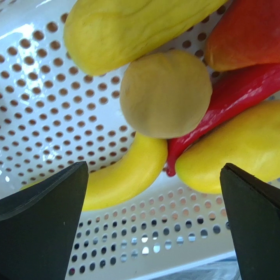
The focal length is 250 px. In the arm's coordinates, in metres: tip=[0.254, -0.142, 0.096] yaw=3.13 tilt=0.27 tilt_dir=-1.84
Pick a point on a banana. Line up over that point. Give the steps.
Banana: pixel (121, 178)
Where the gripper would land: (149, 138)
Offset right in the image ≈ -0.024 m
Offset up in the image ≈ -0.051 m
Image right, in the arm's axes = (cos(yaw), sin(yaw)) = (cos(3.13), sin(3.13)) = (-1.000, 0.012)
Image up, in the arm's axes = (-sin(yaw), cos(yaw)) = (-0.012, -1.000)
Move = offset right × image right + offset up × image up = -0.024 × (-1.000, 0.012) + (-0.051) × (-0.012, -1.000) = (0.025, 0.051) m
Target = tip + move = (0.254, -0.142) + (0.025, 0.051) = (0.279, -0.091) m
Length of the move = √(0.025² + 0.051²) = 0.057 m
Lined up before the move (within 0.02 m)? 0.057 ≥ 0.02, so no
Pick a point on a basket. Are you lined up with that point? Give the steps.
Basket: pixel (42, 111)
Where the gripper would land: (149, 138)
Offset right in the image ≈ -0.088 m
Offset up in the image ≈ -0.001 m
Image right, in the arm's axes = (cos(yaw), sin(yaw)) = (cos(3.13), sin(3.13)) = (-1.000, 0.012)
Image up, in the arm's axes = (-sin(yaw), cos(yaw)) = (-0.012, -1.000)
Move = offset right × image right + offset up × image up = -0.088 × (-1.000, 0.012) + (-0.001) × (-0.012, -1.000) = (0.088, 0.000) m
Target = tip + move = (0.254, -0.142) + (0.088, 0.000) = (0.342, -0.142) m
Length of the move = √(0.088² + 0.000²) = 0.088 m
Lined up (within 0.02 m)? 0.088 ≥ 0.02, so no
